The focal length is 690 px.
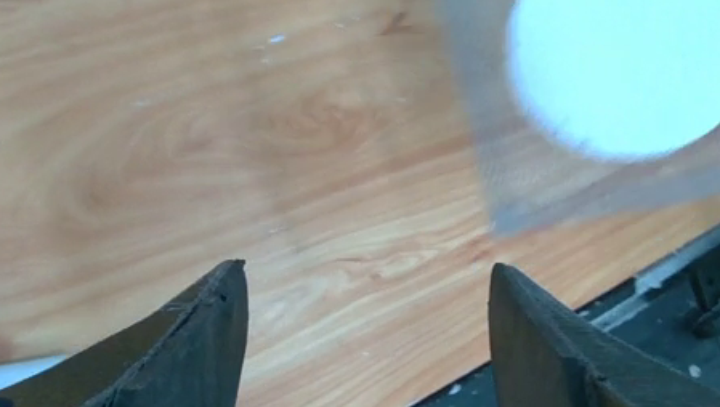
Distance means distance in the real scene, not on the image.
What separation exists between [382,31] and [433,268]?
0.452 ft

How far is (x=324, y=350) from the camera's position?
0.364 metres

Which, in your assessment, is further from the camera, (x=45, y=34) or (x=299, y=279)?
(x=299, y=279)

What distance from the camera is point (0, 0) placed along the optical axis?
30.7 centimetres

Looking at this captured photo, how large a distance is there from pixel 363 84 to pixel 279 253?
0.344ft

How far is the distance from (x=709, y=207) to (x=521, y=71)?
1.127 feet

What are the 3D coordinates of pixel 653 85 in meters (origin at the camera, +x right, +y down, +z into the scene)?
(0.097, -0.039, 0.226)

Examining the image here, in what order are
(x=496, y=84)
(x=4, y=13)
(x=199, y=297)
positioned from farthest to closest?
(x=496, y=84) → (x=4, y=13) → (x=199, y=297)

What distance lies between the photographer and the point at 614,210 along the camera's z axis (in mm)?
461

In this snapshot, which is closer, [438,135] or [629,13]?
[629,13]

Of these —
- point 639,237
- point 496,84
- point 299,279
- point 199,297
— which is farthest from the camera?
point 639,237

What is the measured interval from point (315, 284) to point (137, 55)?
14.4 cm

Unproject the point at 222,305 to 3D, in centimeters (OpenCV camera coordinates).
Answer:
(-2.4, 1.8, 12.0)

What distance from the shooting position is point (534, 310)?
0.368 feet

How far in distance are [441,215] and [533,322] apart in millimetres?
292

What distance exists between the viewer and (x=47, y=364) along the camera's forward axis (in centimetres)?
30.1

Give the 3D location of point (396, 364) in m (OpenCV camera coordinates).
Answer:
(0.021, 0.088, 0.382)

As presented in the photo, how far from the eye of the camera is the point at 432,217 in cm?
39.8

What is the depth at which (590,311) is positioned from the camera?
445 millimetres

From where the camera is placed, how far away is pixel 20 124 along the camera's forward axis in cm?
30.7

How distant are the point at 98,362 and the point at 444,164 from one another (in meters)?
0.327

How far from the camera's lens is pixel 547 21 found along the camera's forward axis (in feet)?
0.735
